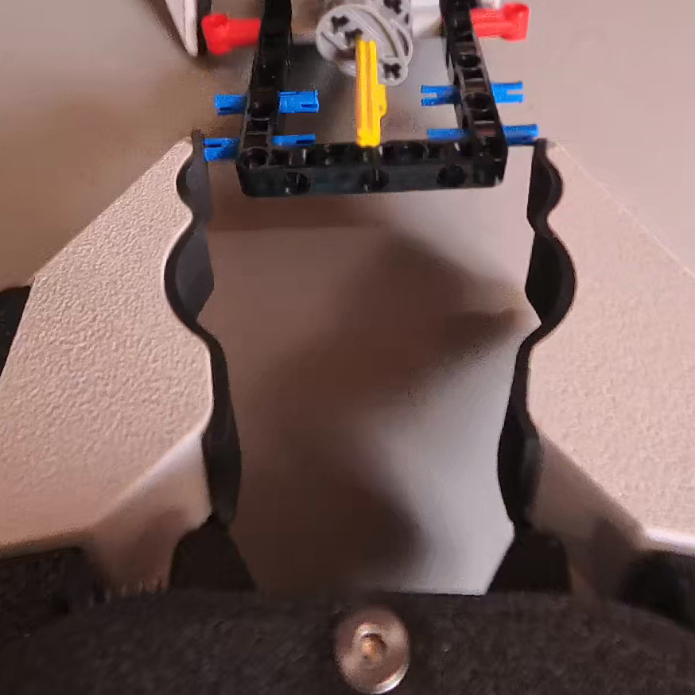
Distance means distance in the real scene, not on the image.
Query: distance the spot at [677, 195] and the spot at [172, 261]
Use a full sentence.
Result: The direct distance between the spot at [677, 195] and the spot at [172, 261] works out to 14 cm.
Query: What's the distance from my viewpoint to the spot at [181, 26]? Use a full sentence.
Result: The spot at [181, 26] sits 16 cm from the camera.
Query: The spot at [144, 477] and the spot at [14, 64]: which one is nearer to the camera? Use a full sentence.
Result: Between the spot at [144, 477] and the spot at [14, 64], the one more in the foreground is the spot at [144, 477].
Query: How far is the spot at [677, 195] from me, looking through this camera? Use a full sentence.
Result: Measured from the camera, the spot at [677, 195] is 17 cm away.
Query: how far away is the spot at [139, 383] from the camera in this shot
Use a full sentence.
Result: The spot at [139, 383] sits 8 cm from the camera.
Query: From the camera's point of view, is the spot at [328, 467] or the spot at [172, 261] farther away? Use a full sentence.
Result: Of the spot at [172, 261] and the spot at [328, 467], the one with the larger depth is the spot at [328, 467].
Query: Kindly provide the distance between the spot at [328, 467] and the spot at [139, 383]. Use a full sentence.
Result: distance from the spot at [328, 467] to the spot at [139, 383] is roughly 9 cm
